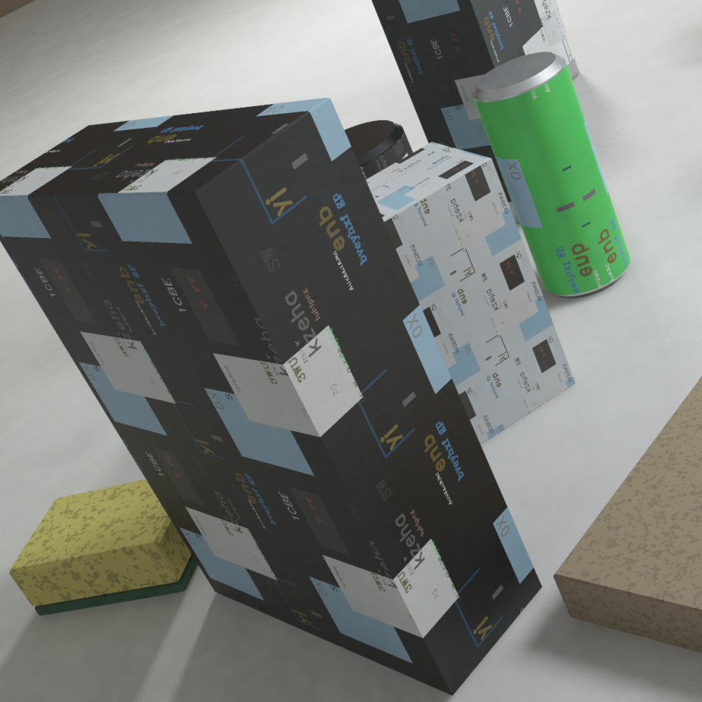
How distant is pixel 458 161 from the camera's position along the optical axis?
1.776 feet

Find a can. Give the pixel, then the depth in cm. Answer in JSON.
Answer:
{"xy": [552, 174], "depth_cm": 61.9}

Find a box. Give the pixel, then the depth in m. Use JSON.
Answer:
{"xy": [275, 377], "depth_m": 0.378}

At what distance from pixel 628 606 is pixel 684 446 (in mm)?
84

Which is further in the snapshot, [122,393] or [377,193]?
[377,193]

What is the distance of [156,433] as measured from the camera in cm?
48.2

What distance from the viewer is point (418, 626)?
423mm

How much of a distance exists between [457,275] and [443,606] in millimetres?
172

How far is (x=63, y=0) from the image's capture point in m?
3.406

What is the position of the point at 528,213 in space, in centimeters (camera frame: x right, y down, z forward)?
(10.0, -7.7, 63.9)

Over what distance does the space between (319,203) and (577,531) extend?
8.04 inches

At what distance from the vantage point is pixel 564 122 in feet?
1.998

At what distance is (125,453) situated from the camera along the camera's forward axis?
28.58 inches

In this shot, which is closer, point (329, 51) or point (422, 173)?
point (422, 173)

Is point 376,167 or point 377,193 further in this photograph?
point 376,167

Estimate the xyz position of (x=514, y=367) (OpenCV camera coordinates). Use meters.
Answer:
(0.082, 0.008, 0.569)

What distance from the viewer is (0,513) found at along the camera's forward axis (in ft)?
2.381

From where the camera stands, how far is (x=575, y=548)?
44.6 centimetres

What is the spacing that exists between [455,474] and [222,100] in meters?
1.106
